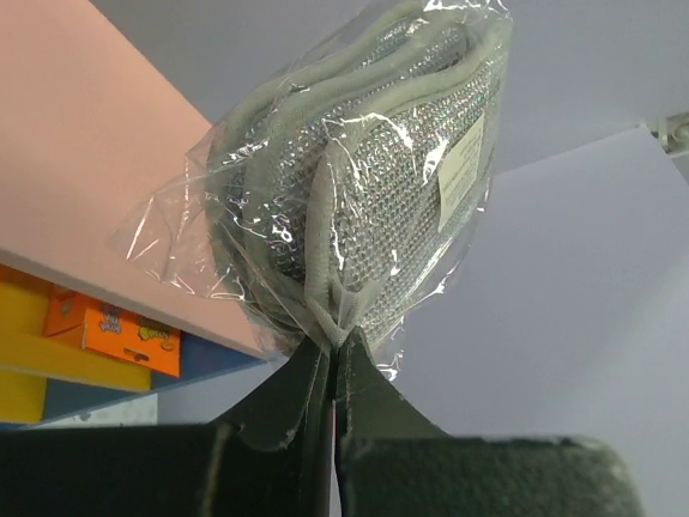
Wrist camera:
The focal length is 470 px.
Quick one: depth of point (437, 235) (inches)?
=> 6.1 inches
Please determine how far apart point (495, 49) and point (675, 231) are. I need it in inches.
=> 25.5 inches
I need to know which of point (495, 49) and point (515, 412) is farther from the camera.
=> Point (515, 412)
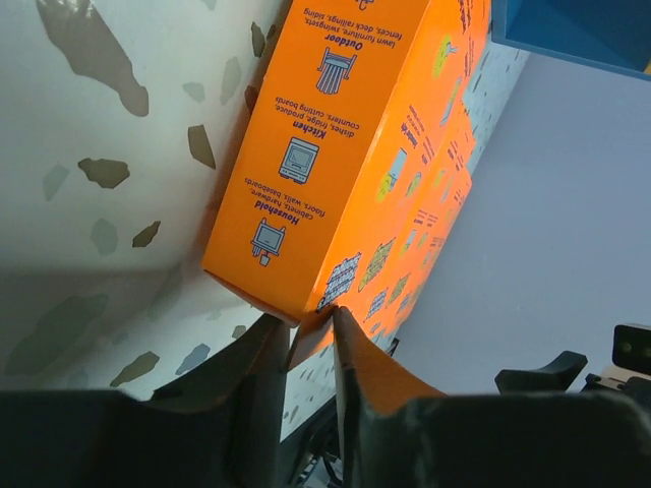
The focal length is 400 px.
Quick one: depth of point (383, 215) (inches)?
=> 6.2 inches
Please determine how far apart point (383, 215) and point (240, 258) are. I need it in inches.
=> 2.4 inches
I need to know which of point (132, 76) and point (326, 192) is farther from the camera.
=> Point (326, 192)
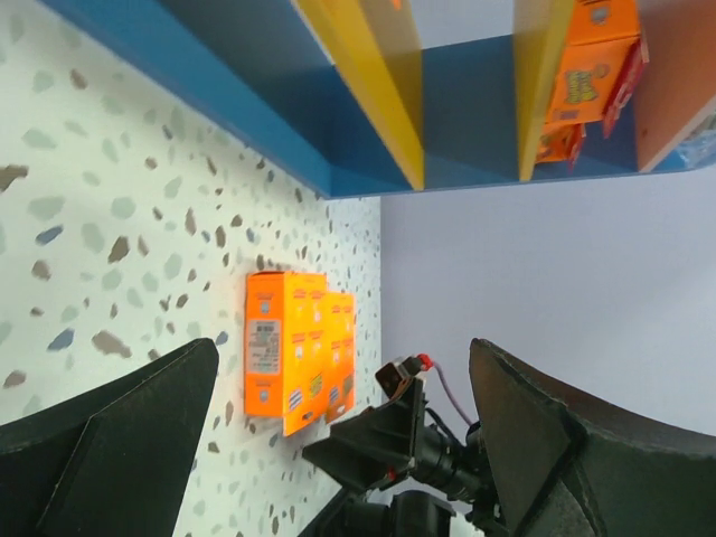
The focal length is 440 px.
Quick one: depth of point (263, 113) (inches)?
=> 17.0 inches
Please determine how far apart point (161, 86) and point (436, 217) are. I need it in inches.
=> 26.7 inches
I need to know which of point (86, 471) and point (242, 120) is farther from the camera.
=> Point (242, 120)
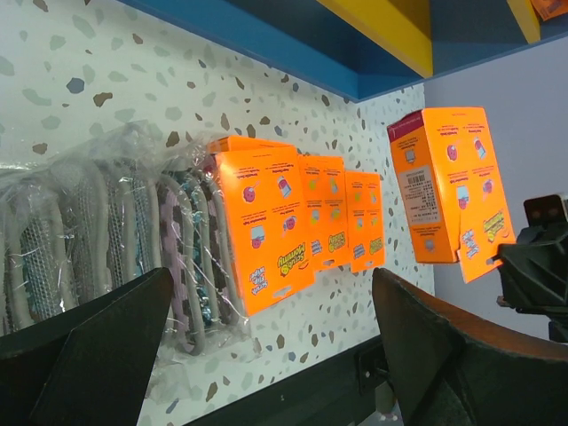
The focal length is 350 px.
Quick one: depth of point (374, 154) (inches)?
=> 26.0 inches
Please determine how far apart point (374, 154) and point (544, 371) are. I need it in inches.
=> 25.1 inches
I need to know which of point (121, 396) and point (181, 301) is farther from the camera.
=> Point (181, 301)
